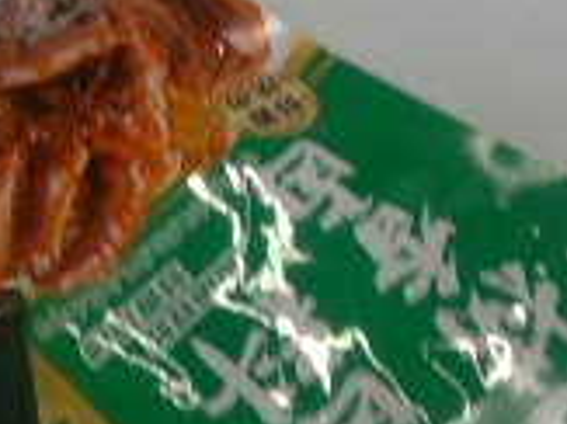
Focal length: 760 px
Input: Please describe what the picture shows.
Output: The picture is a blurry close-up of a shiny green food packet with large white characters and an image of glossy, reddish-brown food, lying against a grey background.
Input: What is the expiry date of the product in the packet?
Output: It cannot be determined from the photo.
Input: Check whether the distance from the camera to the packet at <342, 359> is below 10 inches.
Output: Yes
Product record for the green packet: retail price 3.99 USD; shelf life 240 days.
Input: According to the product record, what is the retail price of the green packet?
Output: 3.99 USD.
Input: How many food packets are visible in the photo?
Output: One packet.
